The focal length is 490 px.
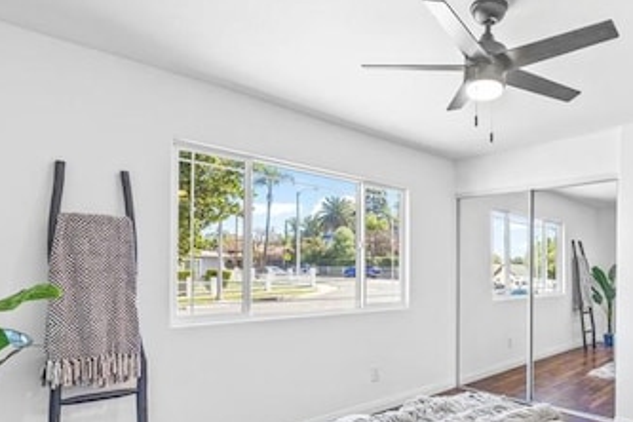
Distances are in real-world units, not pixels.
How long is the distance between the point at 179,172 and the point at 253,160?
0.53 m

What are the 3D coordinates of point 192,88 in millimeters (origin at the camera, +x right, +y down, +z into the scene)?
(-712, -733, 3414)

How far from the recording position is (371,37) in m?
2.59

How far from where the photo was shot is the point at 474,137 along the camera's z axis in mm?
4186

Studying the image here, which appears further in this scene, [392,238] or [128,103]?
[392,238]

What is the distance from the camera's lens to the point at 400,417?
188cm

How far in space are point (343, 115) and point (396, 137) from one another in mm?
709

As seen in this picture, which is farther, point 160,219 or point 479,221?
point 479,221

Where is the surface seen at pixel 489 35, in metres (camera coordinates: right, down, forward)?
(0.76, -0.75, 2.12)

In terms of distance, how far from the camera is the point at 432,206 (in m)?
4.79

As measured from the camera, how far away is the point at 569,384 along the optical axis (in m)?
4.14

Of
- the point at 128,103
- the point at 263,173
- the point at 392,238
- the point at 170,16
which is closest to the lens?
the point at 170,16

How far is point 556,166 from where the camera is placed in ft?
13.5

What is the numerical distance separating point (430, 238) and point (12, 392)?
11.1 ft

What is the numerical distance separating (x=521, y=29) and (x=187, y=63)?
188cm

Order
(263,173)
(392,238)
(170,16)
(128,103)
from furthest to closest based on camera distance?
(392,238)
(263,173)
(128,103)
(170,16)

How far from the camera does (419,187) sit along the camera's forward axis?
15.4 feet

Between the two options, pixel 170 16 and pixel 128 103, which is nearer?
pixel 170 16

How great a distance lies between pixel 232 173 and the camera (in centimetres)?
363

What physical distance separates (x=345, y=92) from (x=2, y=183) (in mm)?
1901

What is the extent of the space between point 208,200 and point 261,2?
4.82ft

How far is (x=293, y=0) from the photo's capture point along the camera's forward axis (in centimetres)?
235

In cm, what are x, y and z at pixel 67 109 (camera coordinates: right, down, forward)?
(-124, -50, 299)
